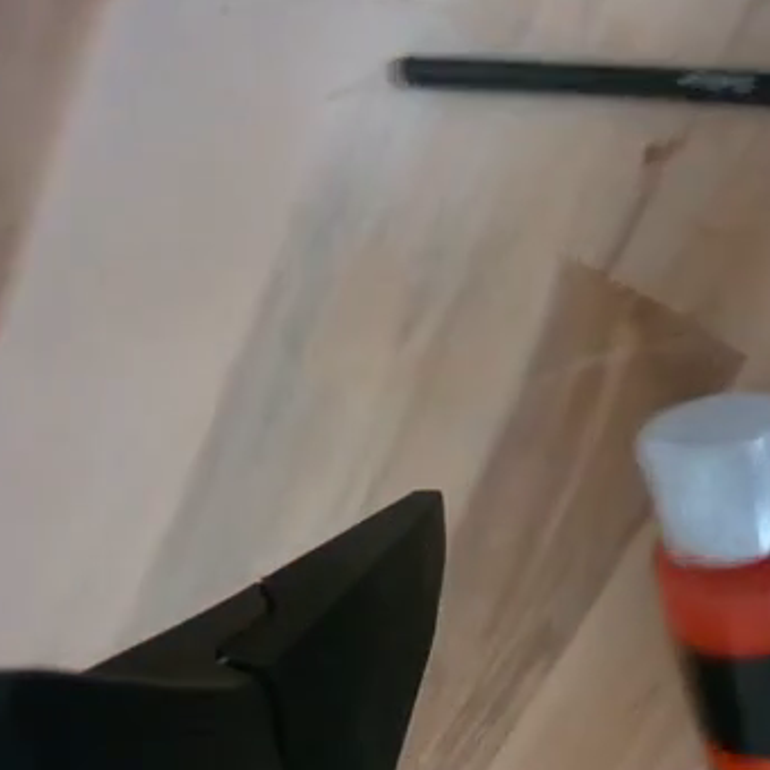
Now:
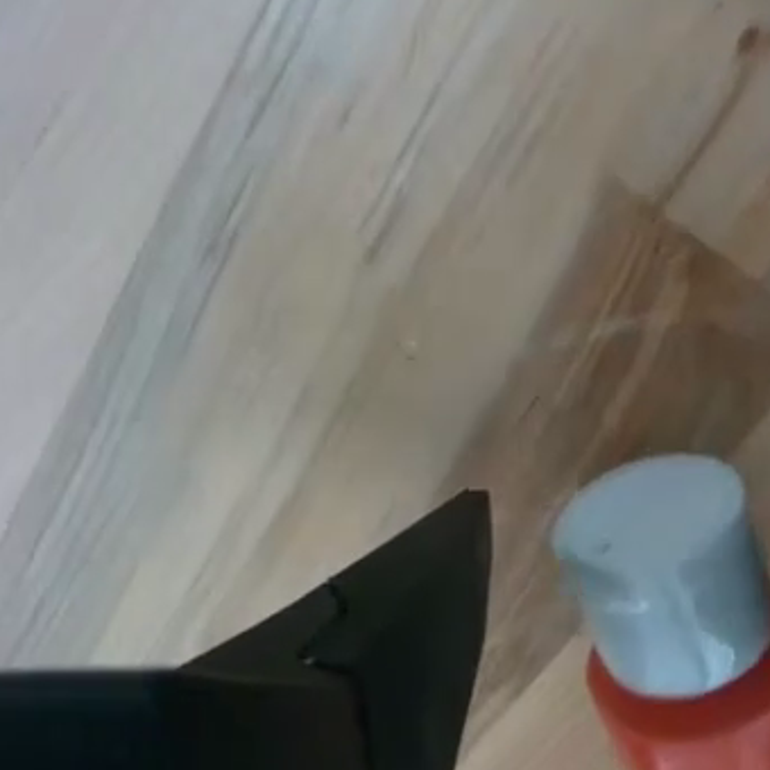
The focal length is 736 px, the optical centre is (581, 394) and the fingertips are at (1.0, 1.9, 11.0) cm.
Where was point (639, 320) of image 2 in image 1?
[603, 357]
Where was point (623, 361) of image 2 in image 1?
[595, 388]
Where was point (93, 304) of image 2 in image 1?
[213, 388]
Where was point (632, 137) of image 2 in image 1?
[579, 227]
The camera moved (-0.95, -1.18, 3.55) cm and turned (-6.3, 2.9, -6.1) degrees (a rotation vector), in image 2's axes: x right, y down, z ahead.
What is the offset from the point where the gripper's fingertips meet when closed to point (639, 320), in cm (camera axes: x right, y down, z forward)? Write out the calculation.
Same point in image 1: (603, 357)
Lens distortion: small
Corrected for the turn = (603, 357) rotated by (6.3, -2.9, 6.1) degrees = (574, 276)
Parallax in x = 574 - 639 = -65 px
Pixels from centre = 574 - 581 = -7 px
Depth = (focal length · move right - pixels from centre · move ahead) / parallax = (736 · (-0.95) - (-7) · 3.55) / (-65) = (-699.2 - (-24.85)) / (-65) = -674.35 / (-65) = 10.4 cm
Right of the camera = (x - centre x) · depth / focal length = (639 - 581) · 10.4 / 736 = 0.8 cm
Down from the camera = (y - centre y) · depth / focal length = (320 - 394) · 10.4 / 736 = -1.0 cm
Offset = (right, down, depth) - fingertips = (0.8, -1.0, 10.4) - (1.0, 1.9, 11.0) = (-0.2, -2.9, -0.6) cm
Between the fingers? no
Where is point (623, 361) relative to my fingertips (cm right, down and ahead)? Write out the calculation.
Same point in image 1: (595, 388)
Lens distortion: small
Corrected for the turn = (595, 388) rotated by (6.3, -2.9, 6.1) degrees = (563, 306)
Parallax in x = 563 - 623 = -60 px
Pixels from centre = 563 - 581 = -18 px
Depth = (focal length · move right - pixels from centre · move ahead) / parallax = (736 · (-0.95) - (-18) · 3.55) / (-60) = (-699.2 - (-63.9)) / (-60) = -635.3 / (-60) = 10.6 cm
Right of the camera = (x - centre x) · depth / focal length = (623 - 581) · 10.6 / 736 = 0.6 cm
Down from the camera = (y - centre y) · depth / focal length = (361 - 394) · 10.6 / 736 = -0.5 cm
Offset = (right, down, depth) - fingertips = (0.6, -0.5, 10.6) - (1.0, 1.9, 11.0) = (-0.4, -2.4, -0.4) cm
Between the fingers? no
